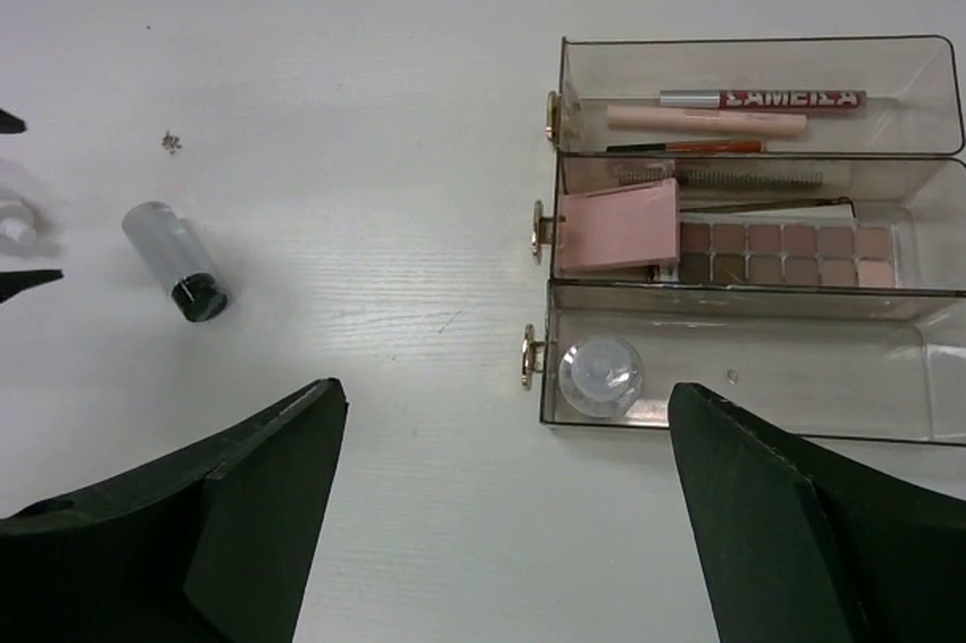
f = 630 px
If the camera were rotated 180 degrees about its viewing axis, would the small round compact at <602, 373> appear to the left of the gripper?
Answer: Yes
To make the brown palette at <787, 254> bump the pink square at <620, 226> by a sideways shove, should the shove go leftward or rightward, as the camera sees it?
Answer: Leftward
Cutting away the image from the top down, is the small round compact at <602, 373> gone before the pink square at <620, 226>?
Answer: No
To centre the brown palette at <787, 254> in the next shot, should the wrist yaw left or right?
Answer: Right
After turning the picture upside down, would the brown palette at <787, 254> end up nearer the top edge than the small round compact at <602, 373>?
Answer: No
